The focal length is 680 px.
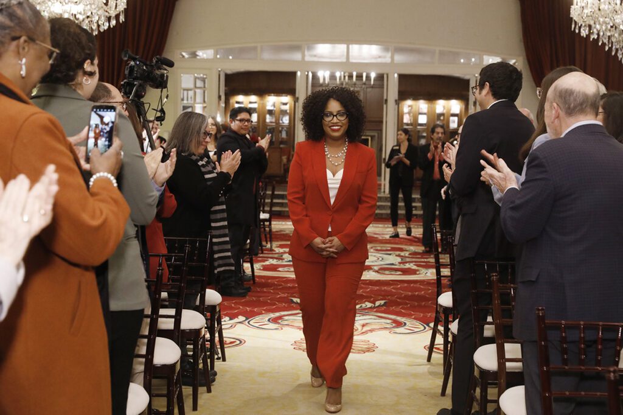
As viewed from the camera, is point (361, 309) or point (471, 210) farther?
point (361, 309)

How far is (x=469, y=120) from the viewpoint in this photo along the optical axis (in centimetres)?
351

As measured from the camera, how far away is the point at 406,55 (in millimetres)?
14117

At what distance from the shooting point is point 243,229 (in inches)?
266

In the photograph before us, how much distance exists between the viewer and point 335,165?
4.05 m

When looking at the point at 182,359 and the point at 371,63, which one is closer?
the point at 182,359

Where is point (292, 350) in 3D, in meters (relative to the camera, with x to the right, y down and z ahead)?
(-0.14, 1.06, 5.03)

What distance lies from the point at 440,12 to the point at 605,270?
12.0 meters

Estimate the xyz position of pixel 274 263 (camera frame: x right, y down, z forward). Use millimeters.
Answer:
(-477, 722, 8789)

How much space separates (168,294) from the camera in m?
4.00

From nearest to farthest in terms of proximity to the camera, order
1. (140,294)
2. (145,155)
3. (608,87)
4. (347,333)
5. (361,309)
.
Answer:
(140,294), (145,155), (347,333), (361,309), (608,87)

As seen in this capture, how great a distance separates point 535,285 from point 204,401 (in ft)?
7.48

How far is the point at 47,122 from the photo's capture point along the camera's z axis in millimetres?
1523

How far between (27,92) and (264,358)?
345 cm

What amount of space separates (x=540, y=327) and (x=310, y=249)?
2.00m

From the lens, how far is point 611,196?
236 cm

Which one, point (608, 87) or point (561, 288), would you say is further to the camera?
point (608, 87)

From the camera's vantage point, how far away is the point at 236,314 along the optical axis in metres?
6.04

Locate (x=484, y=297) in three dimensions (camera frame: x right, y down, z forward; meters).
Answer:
(0.89, 0.46, 3.49)

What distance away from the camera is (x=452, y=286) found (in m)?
3.71

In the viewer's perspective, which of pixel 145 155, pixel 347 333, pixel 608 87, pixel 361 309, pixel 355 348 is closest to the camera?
pixel 145 155

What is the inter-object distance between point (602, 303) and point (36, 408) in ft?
6.05

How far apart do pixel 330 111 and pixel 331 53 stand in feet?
34.3
